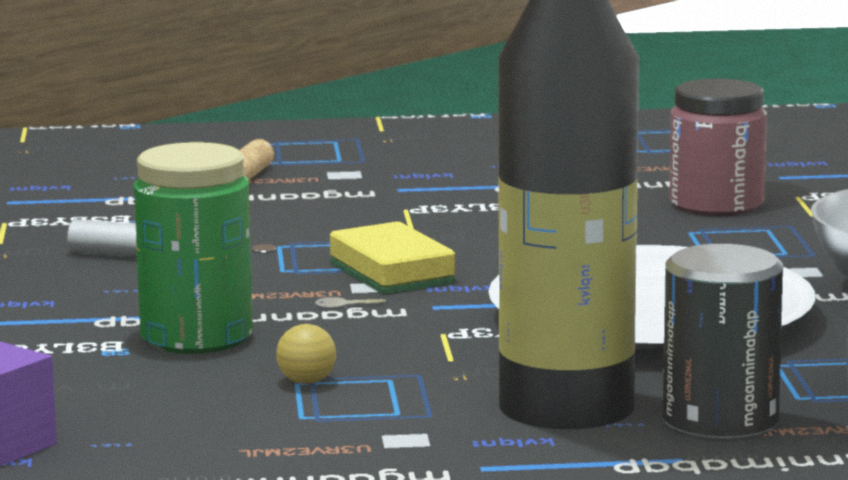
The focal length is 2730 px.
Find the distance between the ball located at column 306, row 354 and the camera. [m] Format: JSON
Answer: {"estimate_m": 1.8}
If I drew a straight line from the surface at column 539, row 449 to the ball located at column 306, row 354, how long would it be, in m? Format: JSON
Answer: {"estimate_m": 0.2}
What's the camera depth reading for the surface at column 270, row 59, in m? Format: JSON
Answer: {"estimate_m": 5.9}
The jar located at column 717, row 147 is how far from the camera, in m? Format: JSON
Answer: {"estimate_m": 2.2}
